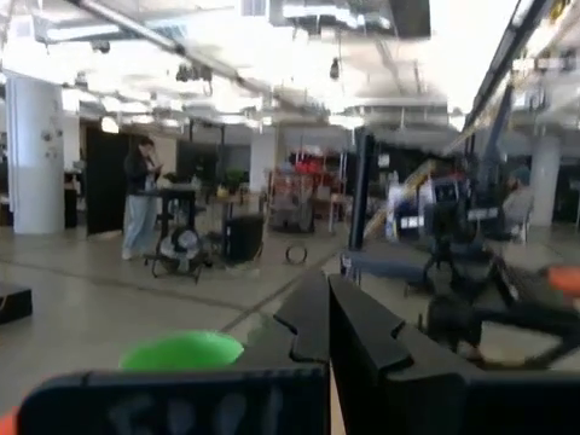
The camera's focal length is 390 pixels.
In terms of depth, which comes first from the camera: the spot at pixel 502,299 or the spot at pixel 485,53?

spot at pixel 502,299

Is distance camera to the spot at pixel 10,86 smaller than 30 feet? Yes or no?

Yes.

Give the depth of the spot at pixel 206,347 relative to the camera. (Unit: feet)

1.4

